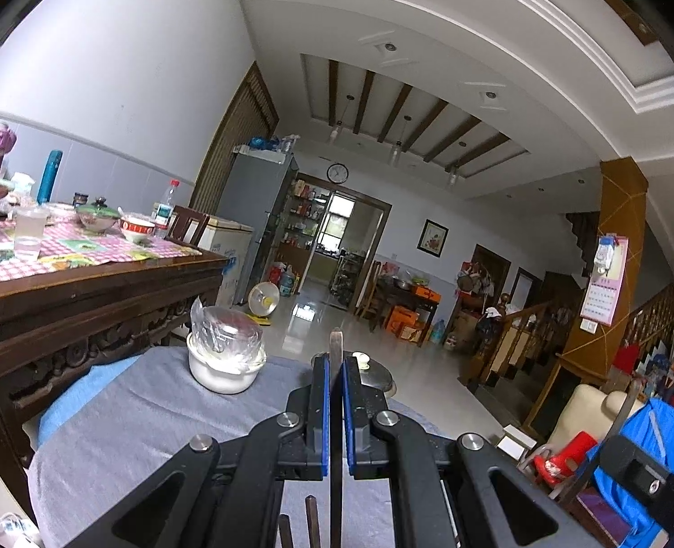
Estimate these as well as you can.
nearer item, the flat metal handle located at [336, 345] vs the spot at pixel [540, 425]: flat metal handle located at [336, 345]
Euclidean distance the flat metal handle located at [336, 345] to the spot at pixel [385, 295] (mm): 4466
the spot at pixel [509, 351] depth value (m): 2.862
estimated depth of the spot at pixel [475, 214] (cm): 484.1
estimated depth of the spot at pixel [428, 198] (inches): 189.4
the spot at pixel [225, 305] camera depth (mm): 2494
